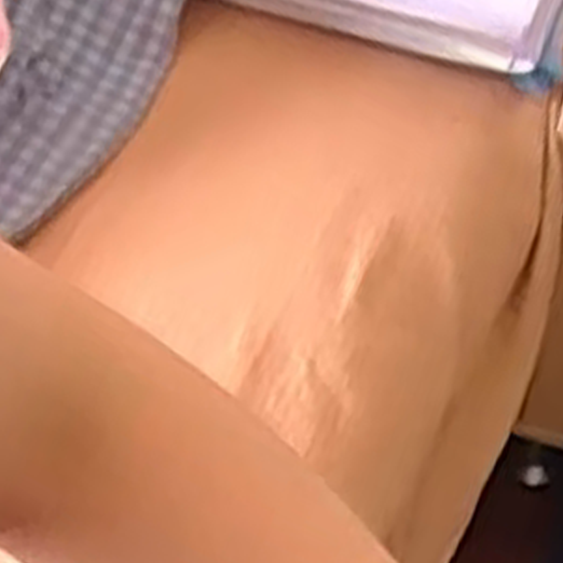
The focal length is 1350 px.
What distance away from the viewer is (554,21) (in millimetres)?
939

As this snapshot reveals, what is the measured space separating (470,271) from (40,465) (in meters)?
0.524

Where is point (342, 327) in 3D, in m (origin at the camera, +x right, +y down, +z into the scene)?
(0.036, 0.027, 0.795)

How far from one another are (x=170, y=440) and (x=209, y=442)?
0.012 meters

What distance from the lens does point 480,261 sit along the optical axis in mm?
875

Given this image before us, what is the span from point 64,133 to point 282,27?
178 mm

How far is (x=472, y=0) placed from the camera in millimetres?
895

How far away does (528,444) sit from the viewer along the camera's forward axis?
127.7 cm

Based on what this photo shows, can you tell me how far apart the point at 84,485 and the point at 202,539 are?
37 mm

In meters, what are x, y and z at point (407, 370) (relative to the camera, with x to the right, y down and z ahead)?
(0.078, 0.055, 0.833)

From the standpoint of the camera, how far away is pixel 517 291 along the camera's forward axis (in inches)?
35.73

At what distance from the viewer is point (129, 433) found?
1.273 feet

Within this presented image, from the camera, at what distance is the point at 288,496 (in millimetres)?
405

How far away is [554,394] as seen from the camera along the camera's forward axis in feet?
3.793

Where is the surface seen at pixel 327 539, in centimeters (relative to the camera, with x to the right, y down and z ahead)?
(1.4, 7.8, 40.6)

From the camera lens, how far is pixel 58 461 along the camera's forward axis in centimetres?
38.4
